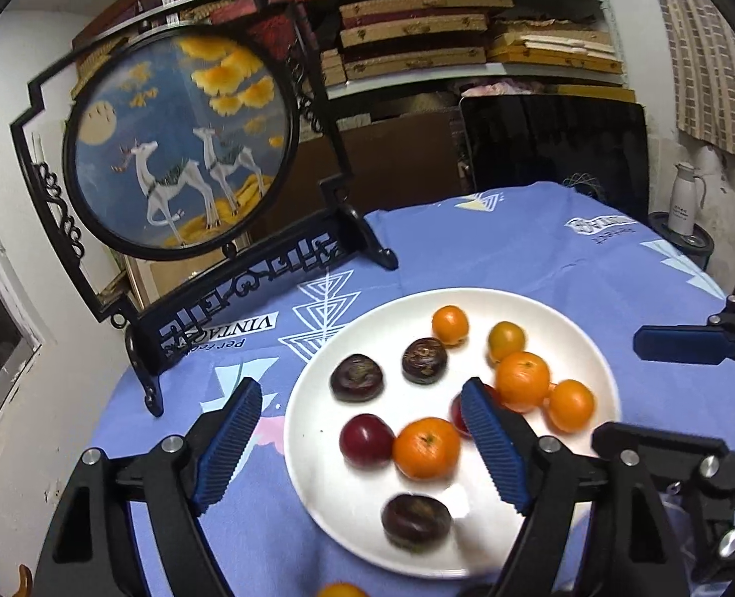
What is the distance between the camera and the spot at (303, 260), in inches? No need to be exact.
17 in.

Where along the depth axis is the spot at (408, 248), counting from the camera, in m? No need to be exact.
0.47 m.

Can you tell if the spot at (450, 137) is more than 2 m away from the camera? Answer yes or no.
No.

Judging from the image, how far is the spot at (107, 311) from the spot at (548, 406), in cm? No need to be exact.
47 cm.

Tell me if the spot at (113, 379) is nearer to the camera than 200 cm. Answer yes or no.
Yes.

